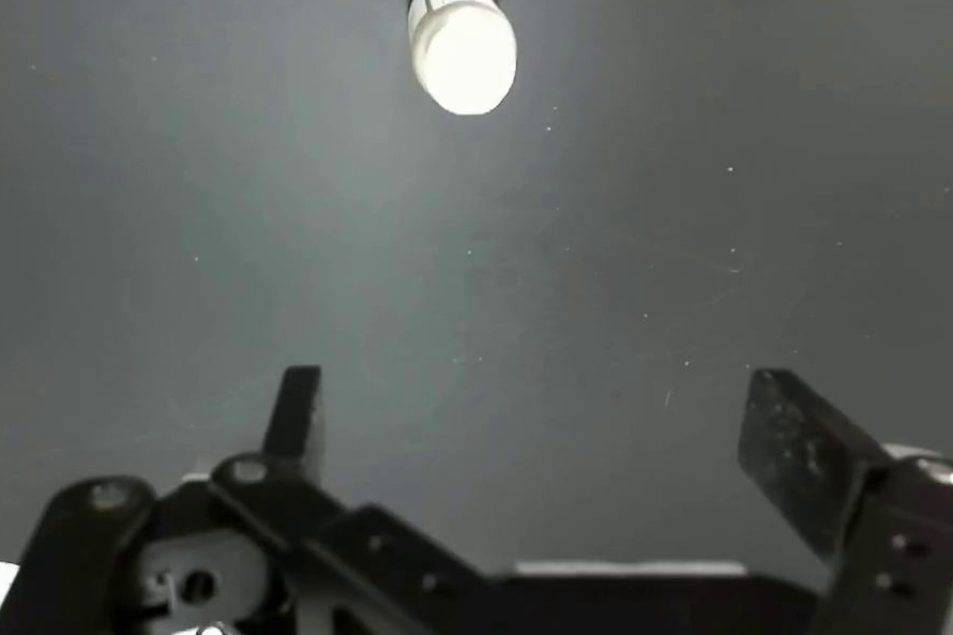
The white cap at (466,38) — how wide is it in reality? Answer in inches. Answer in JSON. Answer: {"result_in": 2}
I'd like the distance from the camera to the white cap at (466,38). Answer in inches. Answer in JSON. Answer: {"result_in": 14}
